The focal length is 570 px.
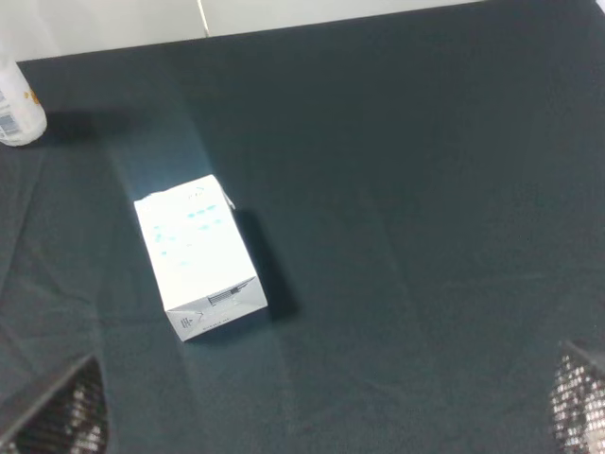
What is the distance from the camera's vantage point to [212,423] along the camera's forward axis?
0.370 metres

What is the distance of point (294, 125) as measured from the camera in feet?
1.781

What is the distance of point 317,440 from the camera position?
0.359 meters

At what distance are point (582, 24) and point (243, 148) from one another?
0.384 meters

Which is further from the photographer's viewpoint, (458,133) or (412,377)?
(458,133)

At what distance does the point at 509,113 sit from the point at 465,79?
61 millimetres

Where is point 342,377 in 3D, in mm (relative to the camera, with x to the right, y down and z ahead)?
(29, 99, 383)

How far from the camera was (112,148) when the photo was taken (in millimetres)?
542

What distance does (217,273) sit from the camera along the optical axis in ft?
1.219

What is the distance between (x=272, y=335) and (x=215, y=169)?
0.178 metres

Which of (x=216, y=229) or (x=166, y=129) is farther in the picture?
(x=166, y=129)

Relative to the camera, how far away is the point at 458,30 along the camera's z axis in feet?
2.018

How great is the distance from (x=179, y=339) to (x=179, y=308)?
5.7cm

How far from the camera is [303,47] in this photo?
24.39 inches

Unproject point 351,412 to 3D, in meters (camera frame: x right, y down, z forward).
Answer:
(0.033, 0.117, 0.368)

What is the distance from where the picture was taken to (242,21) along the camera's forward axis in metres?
0.639

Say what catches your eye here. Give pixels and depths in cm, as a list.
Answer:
- carton [198,257]: 38.1 cm
